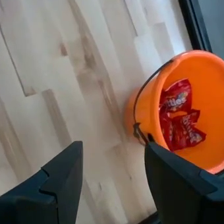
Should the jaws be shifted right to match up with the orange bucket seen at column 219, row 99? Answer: yes
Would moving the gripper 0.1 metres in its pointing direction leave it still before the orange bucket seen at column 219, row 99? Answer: yes
